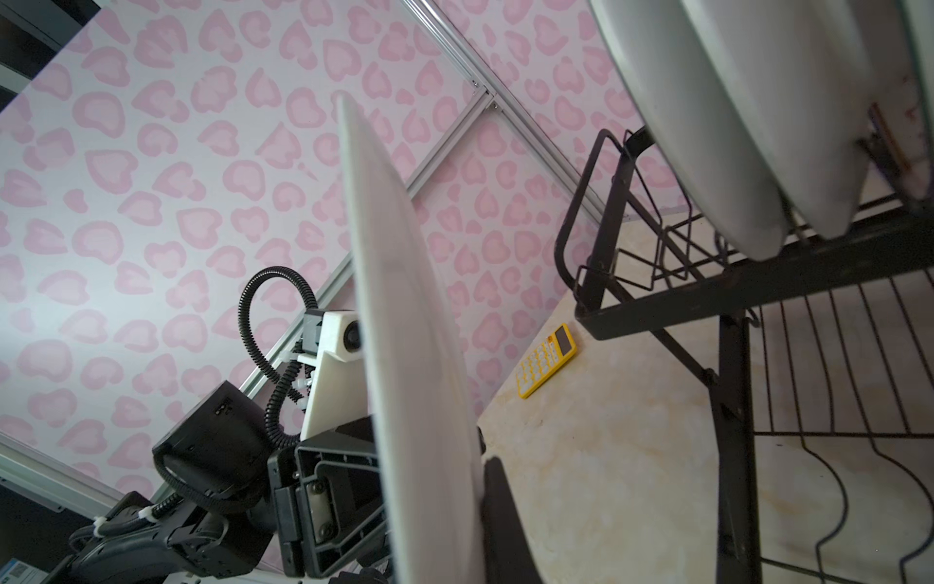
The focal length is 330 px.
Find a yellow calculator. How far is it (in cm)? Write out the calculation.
Position in the image: (552, 354)
Edge pixels: (517, 385), (570, 336)
Size in the image = sqrt((570 - 517)**2 + (385 - 336)**2) = 72 px
True size ~ 13.6 cm
Distance = focal length * true size / size in the image = 330 * 13.6 / 72 = 62.3 cm
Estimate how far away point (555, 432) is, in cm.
49.4
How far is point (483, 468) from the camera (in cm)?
8.5
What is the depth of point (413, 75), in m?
0.679
